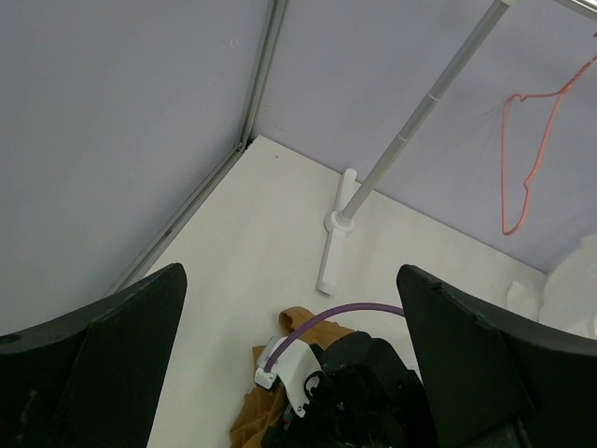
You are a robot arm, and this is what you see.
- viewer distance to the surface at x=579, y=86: 63.0cm.
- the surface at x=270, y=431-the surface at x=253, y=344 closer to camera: The surface at x=270, y=431.
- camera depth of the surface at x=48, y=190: 35.8cm.
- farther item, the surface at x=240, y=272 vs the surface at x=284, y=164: The surface at x=284, y=164.
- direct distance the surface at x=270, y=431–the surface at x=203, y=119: 50.2cm.
